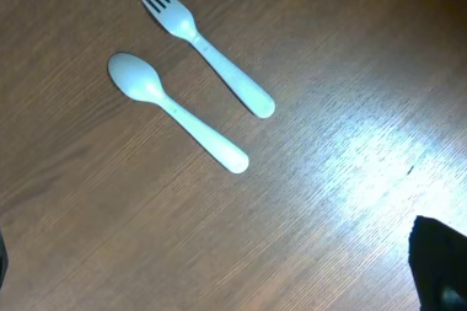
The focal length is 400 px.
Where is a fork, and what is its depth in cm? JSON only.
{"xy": [166, 7], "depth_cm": 35.2}
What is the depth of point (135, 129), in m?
0.366
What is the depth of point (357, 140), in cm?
39.3
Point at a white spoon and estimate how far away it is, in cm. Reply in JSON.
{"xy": [133, 74], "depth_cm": 35.2}
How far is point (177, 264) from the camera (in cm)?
38.4
